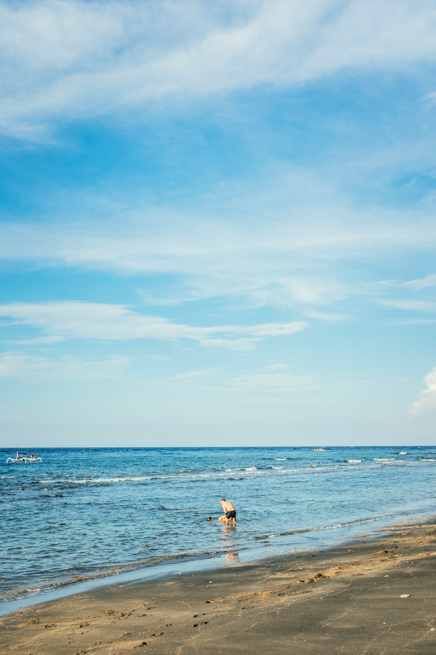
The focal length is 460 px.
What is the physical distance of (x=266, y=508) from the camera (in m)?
24.6

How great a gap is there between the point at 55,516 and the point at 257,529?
10036mm

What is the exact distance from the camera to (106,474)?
56719mm

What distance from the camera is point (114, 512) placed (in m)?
23.6

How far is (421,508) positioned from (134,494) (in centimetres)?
1850

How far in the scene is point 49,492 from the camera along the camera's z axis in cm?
3353

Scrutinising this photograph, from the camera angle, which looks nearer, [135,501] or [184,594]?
[184,594]

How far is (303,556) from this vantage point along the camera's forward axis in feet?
43.9

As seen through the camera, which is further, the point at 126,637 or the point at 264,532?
the point at 264,532

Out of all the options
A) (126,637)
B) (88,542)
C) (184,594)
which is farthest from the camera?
(88,542)

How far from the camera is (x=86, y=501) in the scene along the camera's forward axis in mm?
28578

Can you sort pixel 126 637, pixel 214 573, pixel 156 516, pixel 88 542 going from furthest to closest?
pixel 156 516
pixel 88 542
pixel 214 573
pixel 126 637

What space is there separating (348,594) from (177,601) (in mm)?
3466

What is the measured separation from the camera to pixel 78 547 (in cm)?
1571

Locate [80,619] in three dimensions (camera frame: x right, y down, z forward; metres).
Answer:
(-2.59, 5.50, 8.70)

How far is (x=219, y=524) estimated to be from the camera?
19781mm

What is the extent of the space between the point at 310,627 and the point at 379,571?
168 inches

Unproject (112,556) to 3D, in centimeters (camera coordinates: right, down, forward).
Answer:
(-332, 723, 1459)

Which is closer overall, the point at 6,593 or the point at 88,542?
the point at 6,593

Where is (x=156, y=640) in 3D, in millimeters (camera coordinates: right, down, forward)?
(-935, 4742, 7008)

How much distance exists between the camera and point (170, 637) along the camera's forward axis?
704 cm

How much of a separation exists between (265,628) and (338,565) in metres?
5.66

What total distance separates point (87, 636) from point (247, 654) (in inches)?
126
